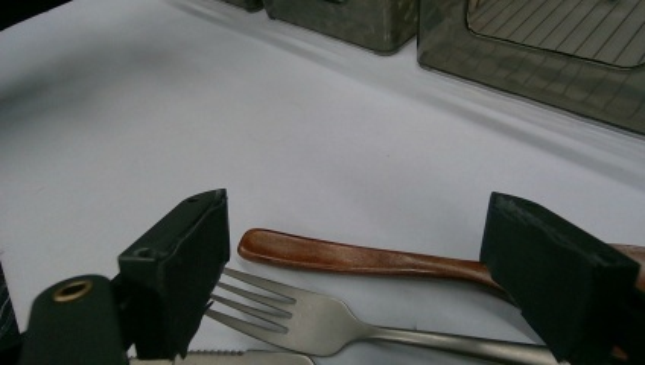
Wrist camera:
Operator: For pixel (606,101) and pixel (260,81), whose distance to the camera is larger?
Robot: pixel (260,81)
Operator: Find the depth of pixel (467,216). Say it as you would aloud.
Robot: fifteen centimetres
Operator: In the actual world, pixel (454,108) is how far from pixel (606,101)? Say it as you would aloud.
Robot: seven centimetres
